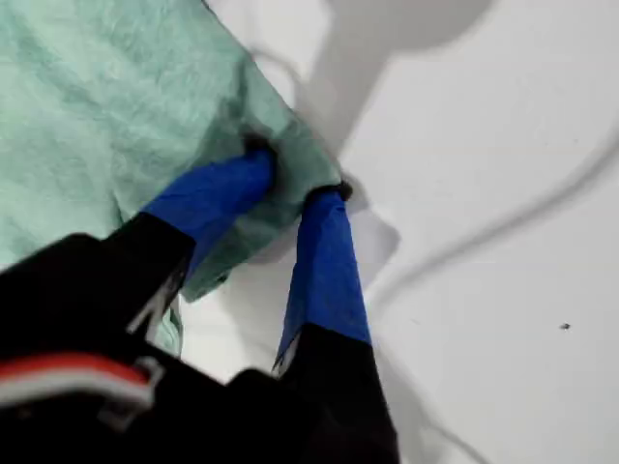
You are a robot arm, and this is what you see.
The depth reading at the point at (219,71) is 166 mm.
